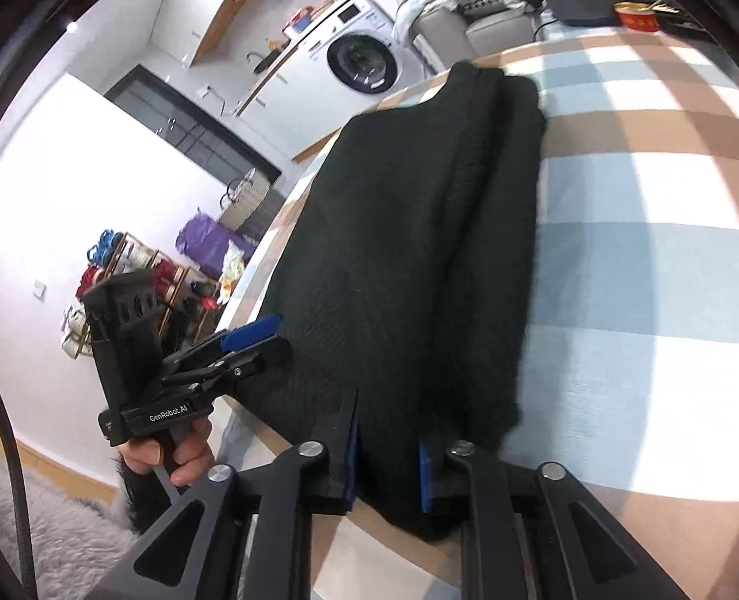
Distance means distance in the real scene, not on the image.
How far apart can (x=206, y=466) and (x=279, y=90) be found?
2752 millimetres

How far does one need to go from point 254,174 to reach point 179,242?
1.895 ft

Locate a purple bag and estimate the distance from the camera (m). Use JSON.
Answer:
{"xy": [206, 241], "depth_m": 1.514}

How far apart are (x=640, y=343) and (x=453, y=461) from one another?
0.089 metres

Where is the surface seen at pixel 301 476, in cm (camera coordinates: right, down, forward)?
(-1.7, 4.4, 6.4)

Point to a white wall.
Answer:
(104,168)

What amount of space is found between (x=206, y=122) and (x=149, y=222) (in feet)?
4.873

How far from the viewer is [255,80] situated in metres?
2.328

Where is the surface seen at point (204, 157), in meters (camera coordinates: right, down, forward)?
(-1.600, -1.388, 2.326)

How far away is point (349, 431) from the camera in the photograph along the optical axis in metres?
0.084

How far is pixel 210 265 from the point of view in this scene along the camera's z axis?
1.542 metres

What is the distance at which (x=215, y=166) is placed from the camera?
241.6 cm

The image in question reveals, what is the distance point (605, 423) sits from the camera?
7.7cm

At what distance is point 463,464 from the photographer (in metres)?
0.066

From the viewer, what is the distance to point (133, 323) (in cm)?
15.5

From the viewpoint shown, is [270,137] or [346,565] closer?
[346,565]

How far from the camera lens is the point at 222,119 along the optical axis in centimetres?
233.7

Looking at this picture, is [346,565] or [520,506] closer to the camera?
[520,506]

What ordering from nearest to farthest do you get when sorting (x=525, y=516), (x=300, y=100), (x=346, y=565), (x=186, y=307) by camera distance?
1. (x=525, y=516)
2. (x=346, y=565)
3. (x=186, y=307)
4. (x=300, y=100)
